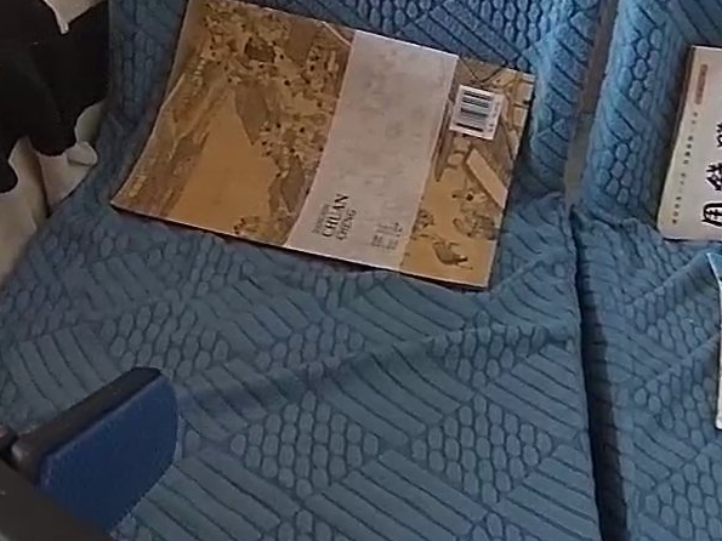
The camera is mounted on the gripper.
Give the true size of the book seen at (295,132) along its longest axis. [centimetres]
26.4
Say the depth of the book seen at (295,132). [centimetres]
64.5
